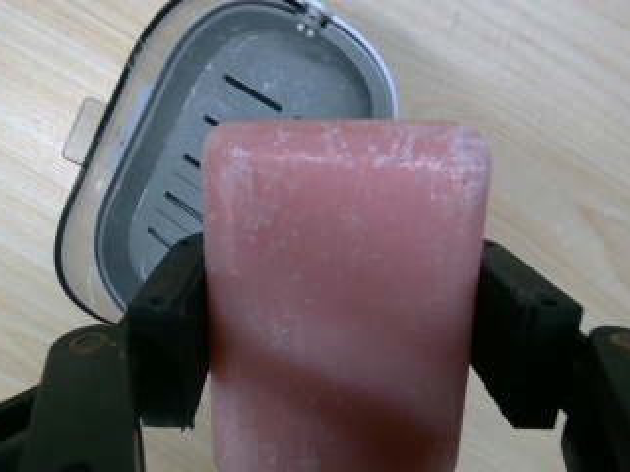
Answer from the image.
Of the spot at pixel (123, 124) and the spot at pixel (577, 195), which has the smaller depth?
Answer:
spot at pixel (123, 124)
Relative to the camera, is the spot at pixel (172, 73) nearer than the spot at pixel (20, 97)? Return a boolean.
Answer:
true
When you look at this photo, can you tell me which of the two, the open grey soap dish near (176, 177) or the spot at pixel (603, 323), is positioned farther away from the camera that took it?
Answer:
spot at pixel (603, 323)
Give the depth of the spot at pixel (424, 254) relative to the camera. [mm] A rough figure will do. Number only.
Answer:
73
